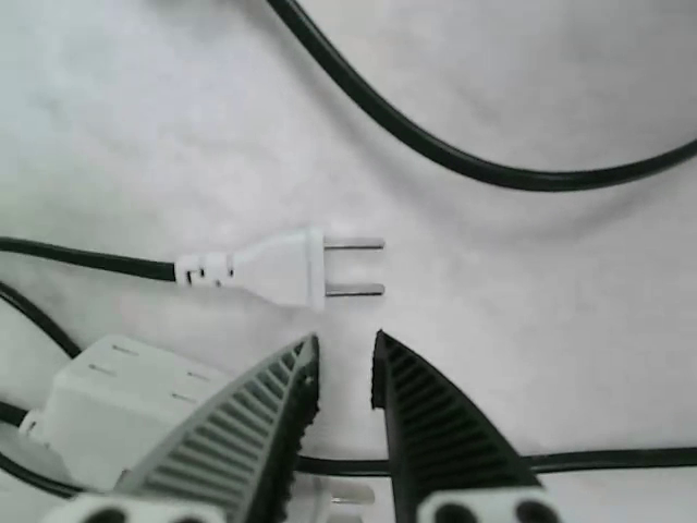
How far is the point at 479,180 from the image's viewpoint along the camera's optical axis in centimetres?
13.0

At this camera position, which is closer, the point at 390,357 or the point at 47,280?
the point at 390,357

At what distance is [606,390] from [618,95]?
8.2 cm

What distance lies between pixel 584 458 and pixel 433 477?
0.090 metres

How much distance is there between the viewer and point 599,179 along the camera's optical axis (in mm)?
125

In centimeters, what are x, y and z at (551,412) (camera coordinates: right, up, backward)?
(6.0, -4.4, -14.7)

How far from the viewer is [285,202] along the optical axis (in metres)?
0.139

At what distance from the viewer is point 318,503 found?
0.158 meters

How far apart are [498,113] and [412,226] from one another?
3.7 centimetres

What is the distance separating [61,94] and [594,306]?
160 millimetres

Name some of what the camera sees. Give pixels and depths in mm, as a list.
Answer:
- white two-prong plug (277, 267): 142 mm
- white outlet block (120, 393): 133 mm

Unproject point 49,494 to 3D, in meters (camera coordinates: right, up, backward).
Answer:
(-0.097, -0.075, -0.159)

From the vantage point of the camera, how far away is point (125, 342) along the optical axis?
15.0 cm

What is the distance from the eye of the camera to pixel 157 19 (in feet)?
0.425

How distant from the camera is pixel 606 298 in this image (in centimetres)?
13.8

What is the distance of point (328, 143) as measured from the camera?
0.439ft
